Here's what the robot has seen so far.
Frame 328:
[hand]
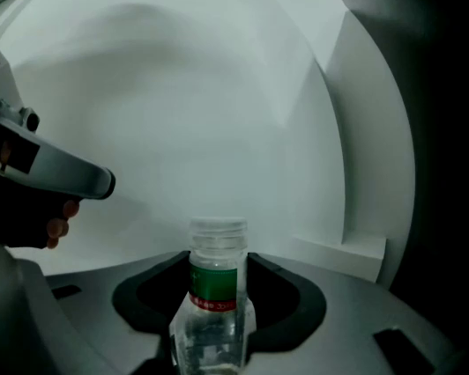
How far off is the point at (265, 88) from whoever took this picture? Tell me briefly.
It's 312 millimeters away.
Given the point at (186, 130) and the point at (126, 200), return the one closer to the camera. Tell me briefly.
The point at (126, 200) is in front.
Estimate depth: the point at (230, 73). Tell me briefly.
I'd say 276 millimeters.
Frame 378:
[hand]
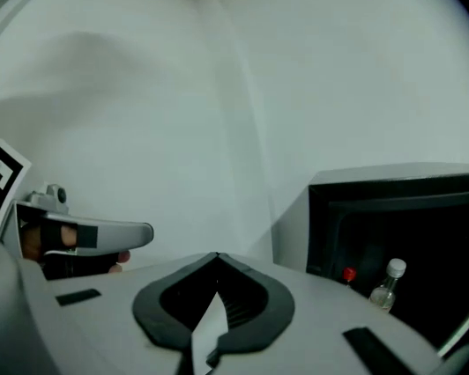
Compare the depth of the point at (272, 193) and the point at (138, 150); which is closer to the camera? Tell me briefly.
The point at (138, 150) is the nearer one.
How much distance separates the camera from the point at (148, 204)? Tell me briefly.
312 millimeters, roughly.
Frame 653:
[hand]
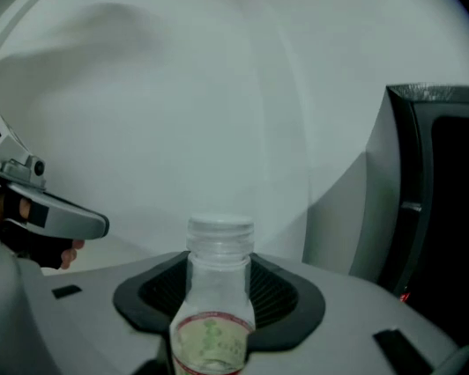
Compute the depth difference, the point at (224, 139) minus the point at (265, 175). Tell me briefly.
My estimate is -122 millimeters.
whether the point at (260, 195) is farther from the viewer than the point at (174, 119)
yes
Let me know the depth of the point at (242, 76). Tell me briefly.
That's 414 millimeters.
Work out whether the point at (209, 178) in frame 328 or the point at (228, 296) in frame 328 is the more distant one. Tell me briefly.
The point at (209, 178) in frame 328.
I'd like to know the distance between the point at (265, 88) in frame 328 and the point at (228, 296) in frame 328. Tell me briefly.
approx 424 millimeters
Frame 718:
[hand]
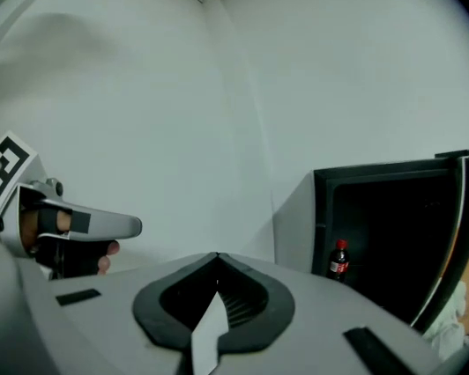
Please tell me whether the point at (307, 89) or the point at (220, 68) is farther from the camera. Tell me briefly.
I'd go with the point at (220, 68).
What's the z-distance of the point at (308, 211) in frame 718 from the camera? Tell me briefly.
Its depth is about 575 millimeters.
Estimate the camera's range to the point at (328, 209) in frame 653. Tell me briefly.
It's about 413 millimeters away.
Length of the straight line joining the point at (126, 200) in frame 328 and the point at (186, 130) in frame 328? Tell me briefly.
Approximately 170 millimeters.
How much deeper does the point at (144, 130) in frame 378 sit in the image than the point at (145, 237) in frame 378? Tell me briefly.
194 millimeters.
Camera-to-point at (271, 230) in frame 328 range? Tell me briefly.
About 333 millimeters from the camera.
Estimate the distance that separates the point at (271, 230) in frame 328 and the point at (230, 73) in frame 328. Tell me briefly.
Approximately 412 millimeters.
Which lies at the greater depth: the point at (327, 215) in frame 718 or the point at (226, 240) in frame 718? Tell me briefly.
the point at (226, 240) in frame 718
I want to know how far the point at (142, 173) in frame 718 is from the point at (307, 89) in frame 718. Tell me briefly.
Around 721 millimeters.
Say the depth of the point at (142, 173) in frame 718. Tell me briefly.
It's about 291 millimeters away.
